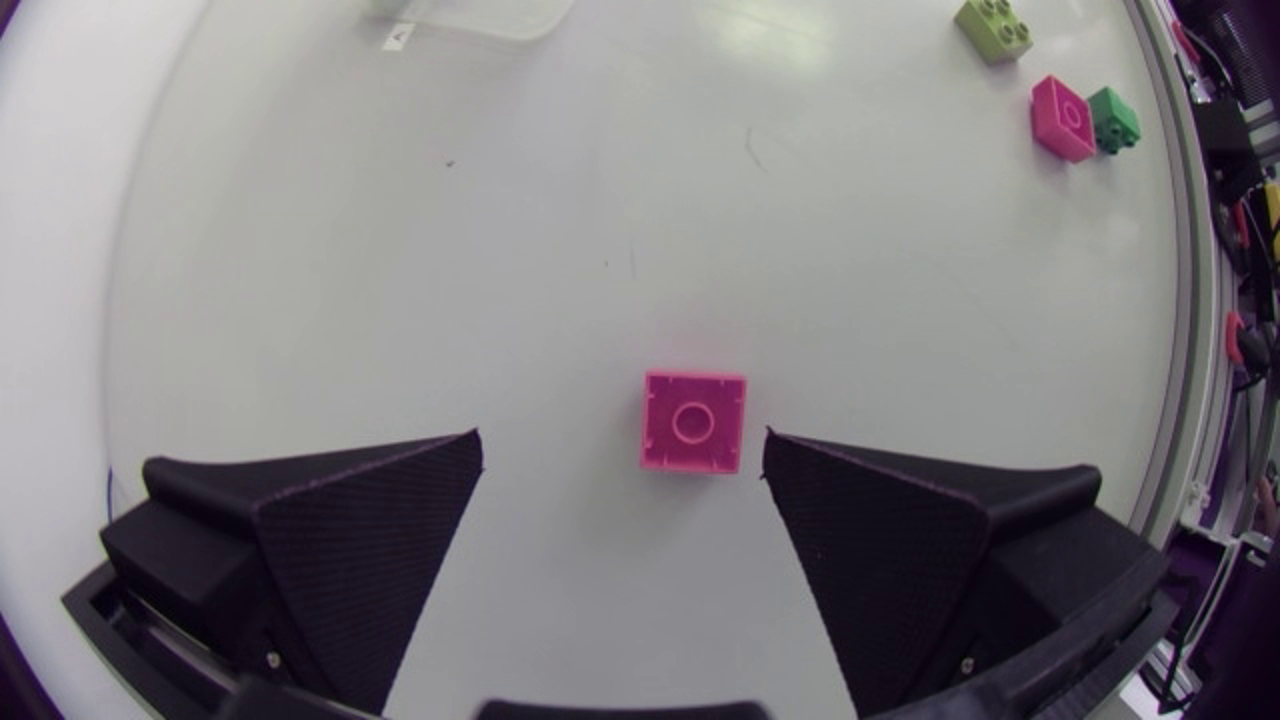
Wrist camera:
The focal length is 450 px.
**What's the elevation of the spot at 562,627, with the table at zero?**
0.0 cm

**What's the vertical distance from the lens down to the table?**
16.2 cm

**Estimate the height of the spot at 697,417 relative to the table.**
2.0 cm

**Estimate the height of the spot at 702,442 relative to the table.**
2.0 cm

